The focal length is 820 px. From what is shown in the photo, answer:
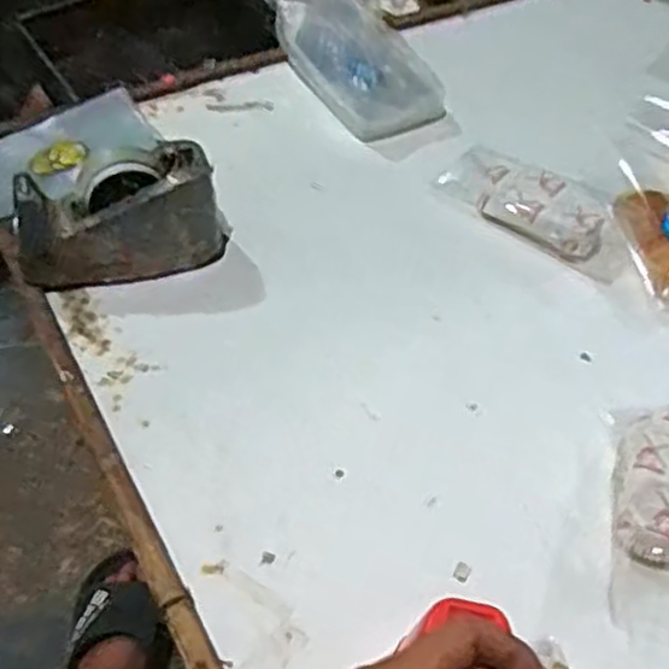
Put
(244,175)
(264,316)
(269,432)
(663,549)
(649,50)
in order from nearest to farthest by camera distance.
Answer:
1. (663,549)
2. (269,432)
3. (264,316)
4. (244,175)
5. (649,50)

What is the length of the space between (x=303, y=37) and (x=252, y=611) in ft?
2.359

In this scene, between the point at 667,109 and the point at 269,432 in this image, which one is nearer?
the point at 269,432

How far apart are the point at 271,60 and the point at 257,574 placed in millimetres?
724

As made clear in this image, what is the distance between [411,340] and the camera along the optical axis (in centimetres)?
82.9

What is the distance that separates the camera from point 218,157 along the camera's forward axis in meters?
0.973

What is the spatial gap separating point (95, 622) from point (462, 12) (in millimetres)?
947

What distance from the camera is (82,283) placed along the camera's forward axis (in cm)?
81.6

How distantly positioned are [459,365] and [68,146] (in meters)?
0.521

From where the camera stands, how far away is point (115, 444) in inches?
28.53

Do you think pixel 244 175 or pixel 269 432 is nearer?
pixel 269 432

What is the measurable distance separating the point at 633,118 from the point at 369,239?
411 millimetres

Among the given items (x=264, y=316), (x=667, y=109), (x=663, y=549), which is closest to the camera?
(x=663, y=549)

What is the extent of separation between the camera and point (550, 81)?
1156 millimetres

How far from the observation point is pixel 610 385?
2.636 feet

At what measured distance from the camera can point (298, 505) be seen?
0.703 meters

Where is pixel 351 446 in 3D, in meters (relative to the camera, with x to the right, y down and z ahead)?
(0.014, 0.102, 0.740)

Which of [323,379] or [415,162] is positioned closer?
[323,379]

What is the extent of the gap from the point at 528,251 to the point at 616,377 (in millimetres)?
181

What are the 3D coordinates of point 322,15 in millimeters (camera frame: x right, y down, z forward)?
(-18, -389, 1055)

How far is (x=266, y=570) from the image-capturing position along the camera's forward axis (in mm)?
665

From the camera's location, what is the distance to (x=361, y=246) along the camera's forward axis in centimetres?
90.9

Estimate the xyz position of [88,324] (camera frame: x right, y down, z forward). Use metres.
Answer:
(-0.247, -0.009, 0.811)
